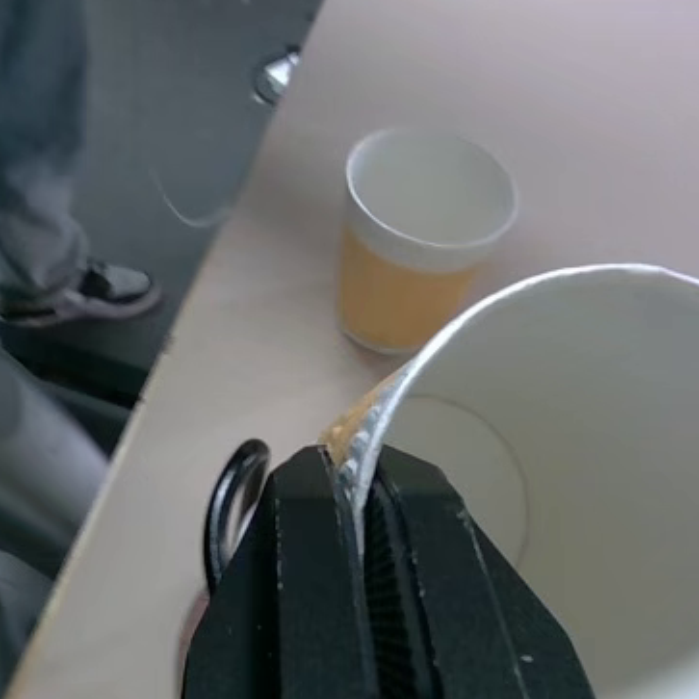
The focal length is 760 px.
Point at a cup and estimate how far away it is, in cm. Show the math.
Pixel: (432, 207)
Edges: (343, 236), (491, 248)
Apparent span = sqrt((491 - 343)^2 + (248 - 236)^2) = 148 px
Physical span: about 6.1 cm
Depth = focal length * physical span / apparent span = 760 * 6.1 / 148 = 31.3 cm
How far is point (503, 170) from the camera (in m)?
0.32
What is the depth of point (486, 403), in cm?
14.0
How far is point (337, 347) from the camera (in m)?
0.37
